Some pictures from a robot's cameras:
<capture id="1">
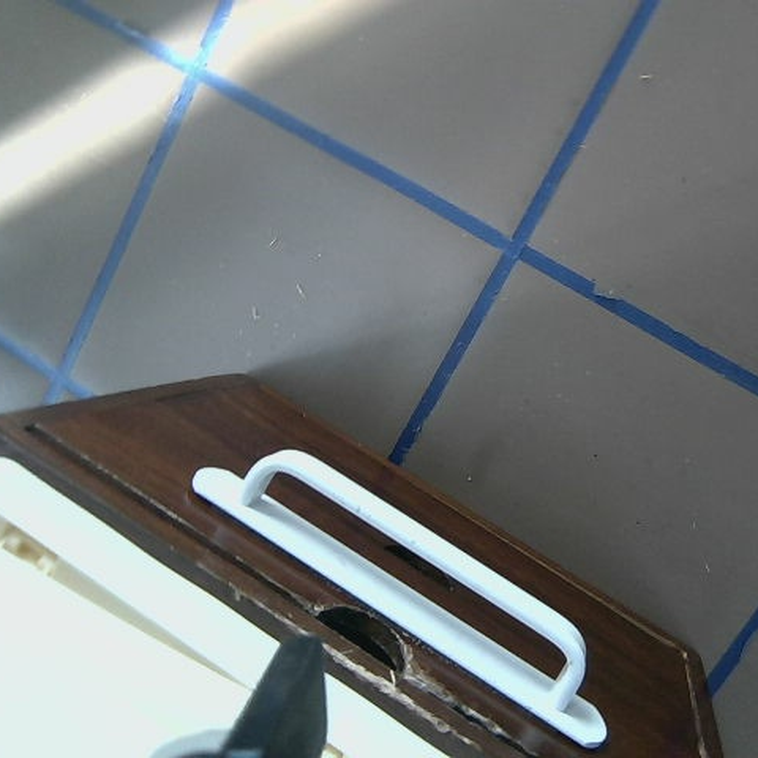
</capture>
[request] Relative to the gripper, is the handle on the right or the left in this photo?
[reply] right
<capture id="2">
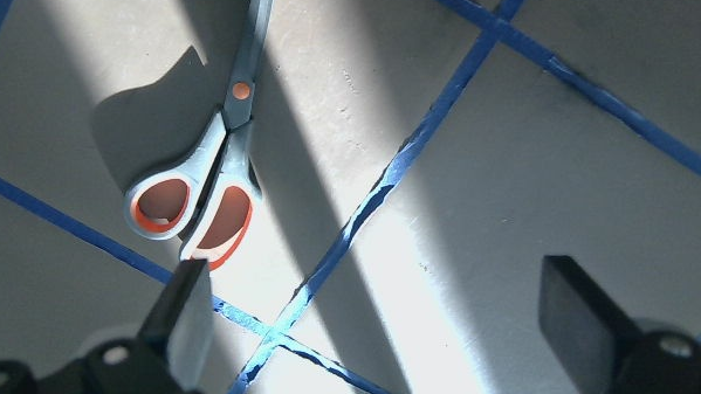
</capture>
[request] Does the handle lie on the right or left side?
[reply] left
